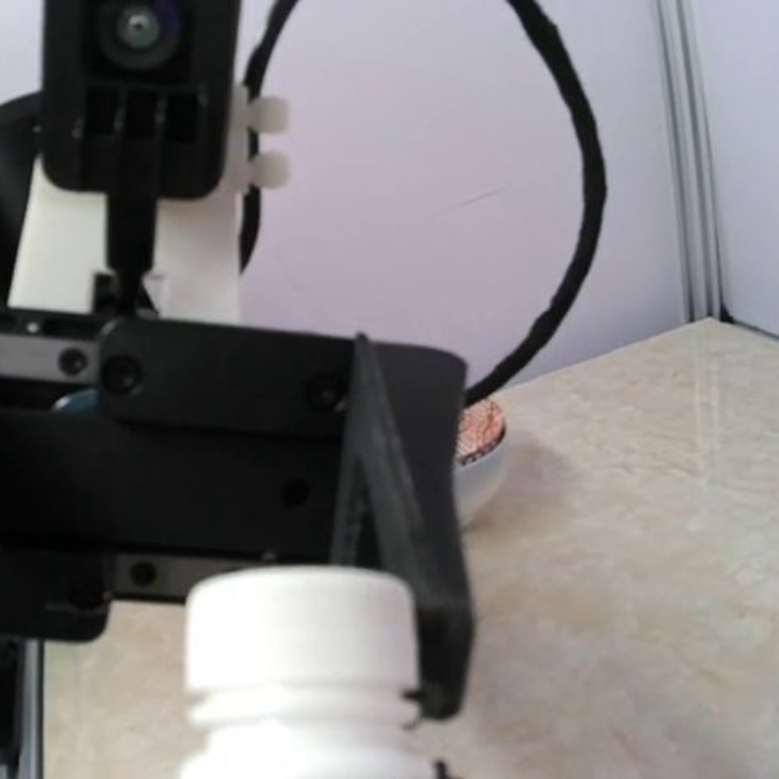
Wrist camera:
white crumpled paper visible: No
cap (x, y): (297, 624)
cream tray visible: No
